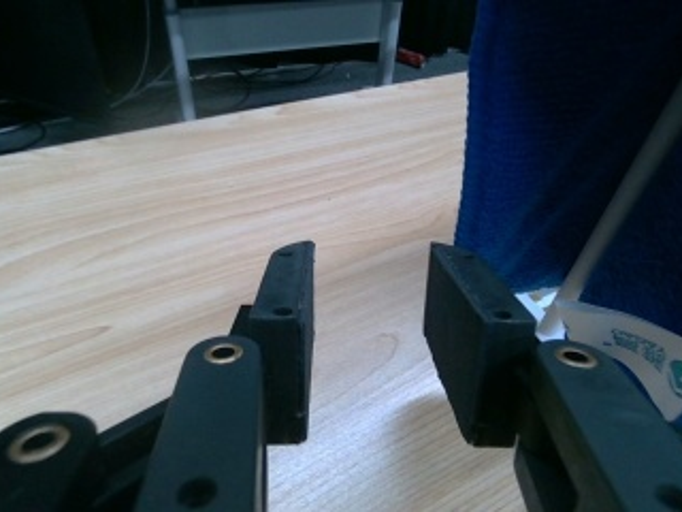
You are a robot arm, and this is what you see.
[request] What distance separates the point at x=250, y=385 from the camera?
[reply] The point at x=250, y=385 has a depth from the camera of 0.062 metres.
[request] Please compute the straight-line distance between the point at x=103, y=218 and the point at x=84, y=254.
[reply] The point at x=103, y=218 and the point at x=84, y=254 are 0.030 metres apart.
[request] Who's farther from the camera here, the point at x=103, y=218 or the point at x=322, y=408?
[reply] Between the point at x=103, y=218 and the point at x=322, y=408, the greater distance from the camera belongs to the point at x=103, y=218.
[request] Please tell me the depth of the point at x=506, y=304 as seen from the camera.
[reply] The image puts the point at x=506, y=304 at a depth of 0.078 metres.
